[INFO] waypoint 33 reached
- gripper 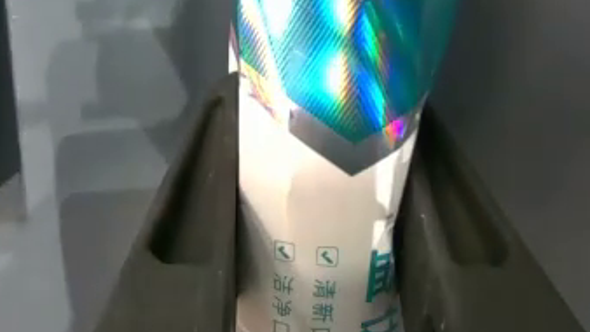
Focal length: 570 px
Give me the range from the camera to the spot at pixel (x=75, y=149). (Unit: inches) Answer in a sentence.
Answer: The z-distance from the camera to the spot at pixel (x=75, y=149) is 5.8 in.
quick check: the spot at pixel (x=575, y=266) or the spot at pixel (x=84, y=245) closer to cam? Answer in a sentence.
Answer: From the camera's viewpoint, the closer of the spot at pixel (x=575, y=266) and the spot at pixel (x=84, y=245) is the spot at pixel (x=84, y=245).
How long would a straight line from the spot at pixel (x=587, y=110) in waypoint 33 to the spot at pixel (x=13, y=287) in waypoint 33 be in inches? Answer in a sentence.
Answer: The spot at pixel (x=13, y=287) in waypoint 33 lies at a distance from the spot at pixel (x=587, y=110) in waypoint 33 of about 8.0 in.
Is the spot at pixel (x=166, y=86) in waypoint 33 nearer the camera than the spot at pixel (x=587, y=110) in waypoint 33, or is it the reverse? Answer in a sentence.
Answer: Of the spot at pixel (x=166, y=86) in waypoint 33 and the spot at pixel (x=587, y=110) in waypoint 33, the shallower in depth is the spot at pixel (x=166, y=86) in waypoint 33.
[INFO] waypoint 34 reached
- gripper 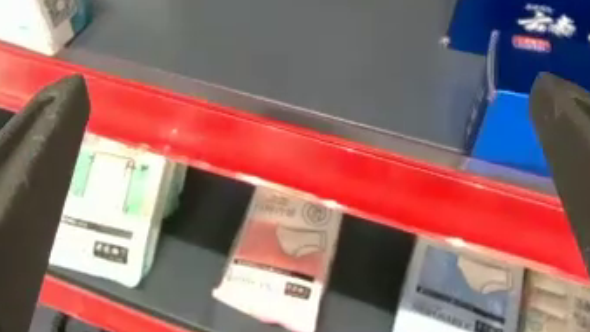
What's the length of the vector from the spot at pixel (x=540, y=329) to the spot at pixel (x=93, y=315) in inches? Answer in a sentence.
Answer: The straight-line distance between the spot at pixel (x=540, y=329) and the spot at pixel (x=93, y=315) is 19.3 in.
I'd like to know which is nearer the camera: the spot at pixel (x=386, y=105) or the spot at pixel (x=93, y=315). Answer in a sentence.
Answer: Checking the spot at pixel (x=386, y=105) against the spot at pixel (x=93, y=315), the one with less depth is the spot at pixel (x=386, y=105).
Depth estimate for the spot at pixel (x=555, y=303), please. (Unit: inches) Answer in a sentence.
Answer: The distance from the camera to the spot at pixel (x=555, y=303) is 24.1 in.
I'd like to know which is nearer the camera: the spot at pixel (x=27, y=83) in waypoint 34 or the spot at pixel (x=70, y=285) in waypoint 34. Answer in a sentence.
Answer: Depth-wise, of the spot at pixel (x=27, y=83) in waypoint 34 and the spot at pixel (x=70, y=285) in waypoint 34, the nearer is the spot at pixel (x=27, y=83) in waypoint 34.
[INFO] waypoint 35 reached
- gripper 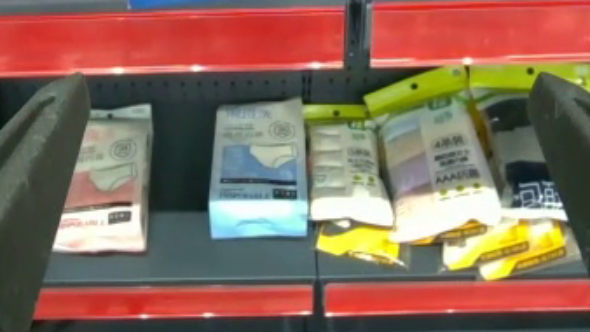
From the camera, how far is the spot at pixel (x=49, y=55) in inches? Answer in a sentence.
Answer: The spot at pixel (x=49, y=55) sits 12.9 in from the camera.
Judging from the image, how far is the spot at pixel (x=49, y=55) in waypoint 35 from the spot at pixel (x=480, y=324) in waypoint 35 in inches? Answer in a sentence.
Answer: Taking depth into account, the spot at pixel (x=49, y=55) in waypoint 35 and the spot at pixel (x=480, y=324) in waypoint 35 are 33.2 in apart.
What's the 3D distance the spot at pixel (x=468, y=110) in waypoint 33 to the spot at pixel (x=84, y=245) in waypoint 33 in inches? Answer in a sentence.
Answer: The spot at pixel (x=468, y=110) in waypoint 33 and the spot at pixel (x=84, y=245) in waypoint 33 are 5.3 in apart.
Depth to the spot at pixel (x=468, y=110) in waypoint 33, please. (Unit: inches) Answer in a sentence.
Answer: The estimated depth of the spot at pixel (x=468, y=110) in waypoint 33 from the camera is 8.0 in.
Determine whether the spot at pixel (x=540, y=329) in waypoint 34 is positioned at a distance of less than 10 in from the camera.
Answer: no
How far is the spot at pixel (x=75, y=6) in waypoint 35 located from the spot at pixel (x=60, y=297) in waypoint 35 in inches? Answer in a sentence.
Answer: The distance of the spot at pixel (x=75, y=6) in waypoint 35 from the spot at pixel (x=60, y=297) in waypoint 35 is about 17.8 in.
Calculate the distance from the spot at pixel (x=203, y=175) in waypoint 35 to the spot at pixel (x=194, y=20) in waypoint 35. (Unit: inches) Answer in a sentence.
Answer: From the spot at pixel (x=203, y=175) in waypoint 35 to the spot at pixel (x=194, y=20) in waypoint 35 it is 16.9 in.
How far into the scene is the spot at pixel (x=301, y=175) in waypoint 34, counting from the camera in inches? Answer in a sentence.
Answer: Looking through the camera, the spot at pixel (x=301, y=175) in waypoint 34 is about 11.2 in away.
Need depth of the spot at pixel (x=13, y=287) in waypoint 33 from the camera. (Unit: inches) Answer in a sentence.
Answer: The camera sees the spot at pixel (x=13, y=287) in waypoint 33 at a depth of 5.5 in.
